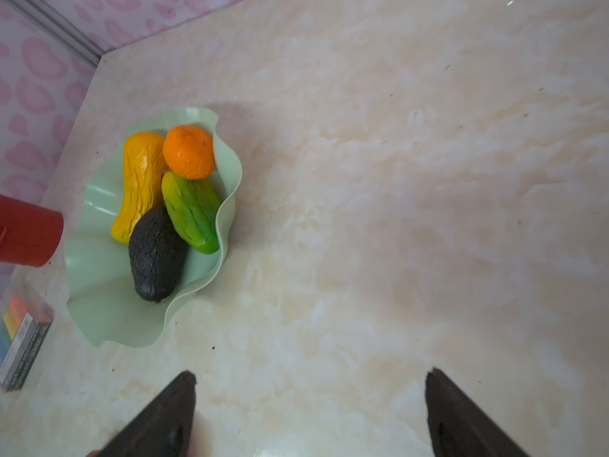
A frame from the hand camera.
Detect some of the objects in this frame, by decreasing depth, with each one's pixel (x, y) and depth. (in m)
yellow butternut squash: [144, 164], 0.280 m
light green bowl: [104, 302], 0.274 m
black avocado: [157, 254], 0.268 m
orange fruit: [188, 151], 0.250 m

